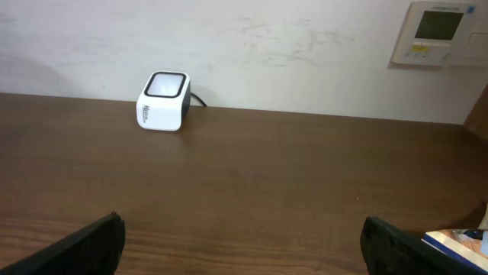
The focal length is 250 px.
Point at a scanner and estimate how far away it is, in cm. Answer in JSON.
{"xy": [164, 101], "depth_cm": 48.5}
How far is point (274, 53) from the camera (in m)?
0.56
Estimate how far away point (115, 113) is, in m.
0.56
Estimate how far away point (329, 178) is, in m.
0.40
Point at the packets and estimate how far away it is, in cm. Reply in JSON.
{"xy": [459, 244], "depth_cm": 23.9}
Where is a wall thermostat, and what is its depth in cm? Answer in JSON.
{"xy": [438, 31], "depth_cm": 52.3}
